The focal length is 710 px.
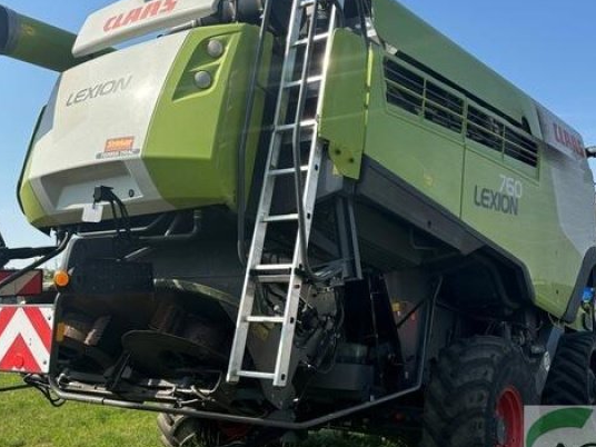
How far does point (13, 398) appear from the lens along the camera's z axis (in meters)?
9.75

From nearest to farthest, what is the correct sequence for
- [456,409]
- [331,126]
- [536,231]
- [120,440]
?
[331,126]
[456,409]
[536,231]
[120,440]

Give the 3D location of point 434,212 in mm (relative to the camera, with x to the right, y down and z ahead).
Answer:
(812, -64, 4182)

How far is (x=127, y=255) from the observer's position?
416cm

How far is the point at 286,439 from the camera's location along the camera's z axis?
417 centimetres

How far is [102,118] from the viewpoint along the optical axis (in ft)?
12.9

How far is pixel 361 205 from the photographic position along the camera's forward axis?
12.8 ft

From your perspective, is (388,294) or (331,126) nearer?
(331,126)

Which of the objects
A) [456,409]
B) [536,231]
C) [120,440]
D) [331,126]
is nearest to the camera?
[331,126]

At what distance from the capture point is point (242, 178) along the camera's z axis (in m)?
3.53

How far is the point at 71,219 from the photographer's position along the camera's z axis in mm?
4140

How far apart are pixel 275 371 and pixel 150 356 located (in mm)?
843

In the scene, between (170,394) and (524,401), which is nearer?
(170,394)

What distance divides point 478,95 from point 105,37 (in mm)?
2551

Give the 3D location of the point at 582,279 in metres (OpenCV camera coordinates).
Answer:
(2.71, 0.54, 6.63)

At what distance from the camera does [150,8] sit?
13.7ft

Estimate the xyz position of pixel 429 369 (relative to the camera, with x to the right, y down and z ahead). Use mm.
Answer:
(885, 981, 4718)

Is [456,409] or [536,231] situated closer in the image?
[456,409]

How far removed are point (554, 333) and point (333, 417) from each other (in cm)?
333

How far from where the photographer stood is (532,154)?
5.72m

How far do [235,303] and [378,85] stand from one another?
4.68ft

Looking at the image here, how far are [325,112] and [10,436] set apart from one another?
18.6 feet

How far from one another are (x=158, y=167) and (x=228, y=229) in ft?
1.93
